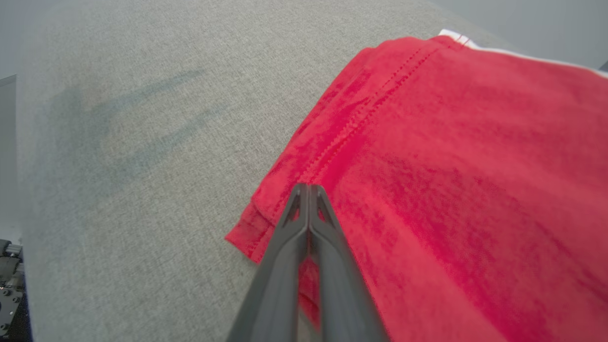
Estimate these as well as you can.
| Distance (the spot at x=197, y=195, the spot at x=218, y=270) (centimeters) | 4 |
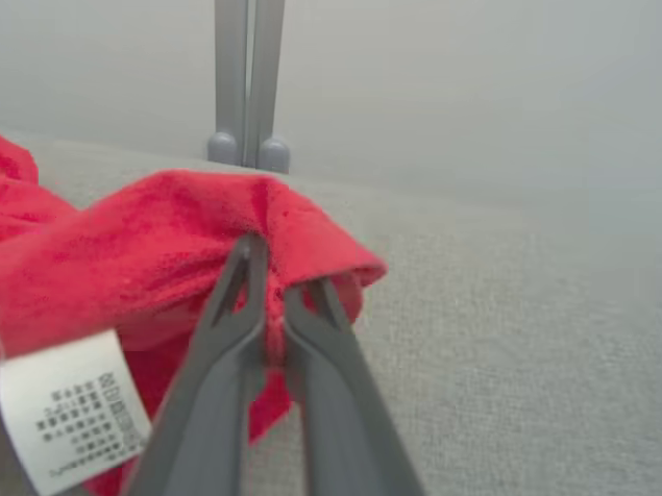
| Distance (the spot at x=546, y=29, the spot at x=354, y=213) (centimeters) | 35 |
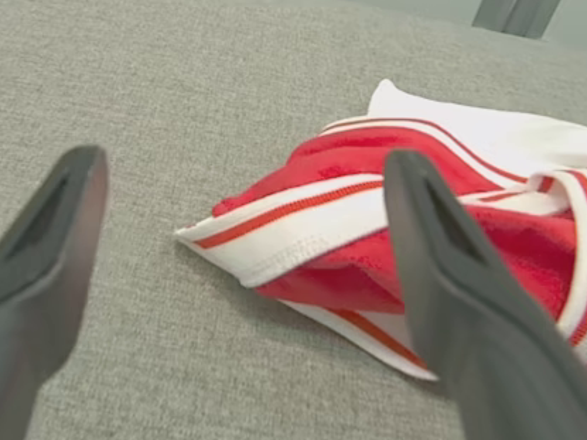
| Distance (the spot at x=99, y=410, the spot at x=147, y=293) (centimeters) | 4 |
